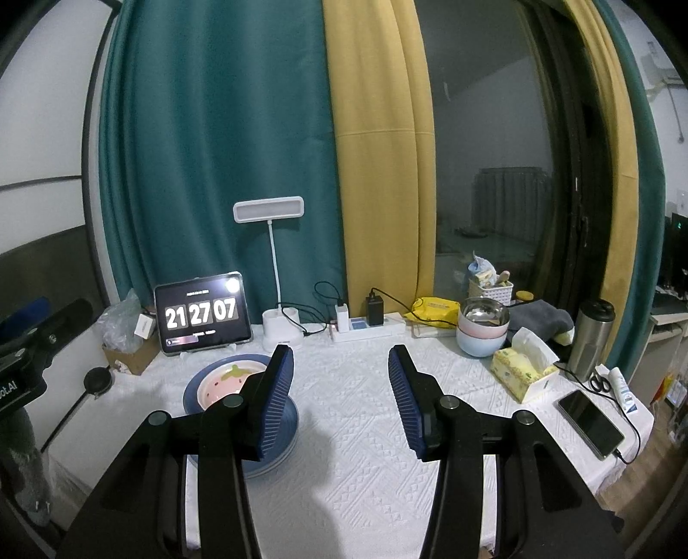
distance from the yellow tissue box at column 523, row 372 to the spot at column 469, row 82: 1.17 m
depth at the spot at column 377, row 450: 0.33 m
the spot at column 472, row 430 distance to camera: 0.06 m
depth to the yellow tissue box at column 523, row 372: 0.37 m
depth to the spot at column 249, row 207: 0.53 m
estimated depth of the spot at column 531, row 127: 0.88 m
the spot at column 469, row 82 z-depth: 0.83 m
